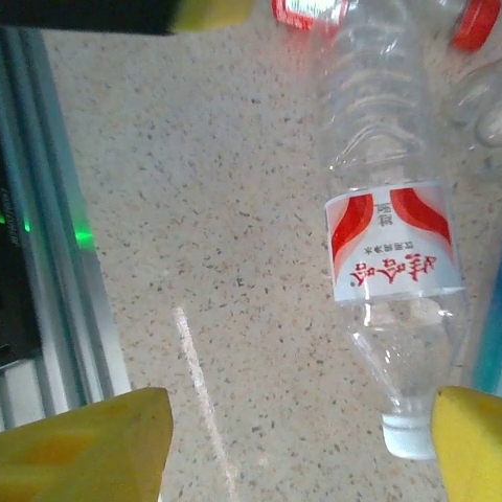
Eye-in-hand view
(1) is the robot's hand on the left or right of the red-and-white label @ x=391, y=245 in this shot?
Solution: Left
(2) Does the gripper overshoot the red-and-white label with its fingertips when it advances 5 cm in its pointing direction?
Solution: No
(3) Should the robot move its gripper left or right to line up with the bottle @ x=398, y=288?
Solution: Right
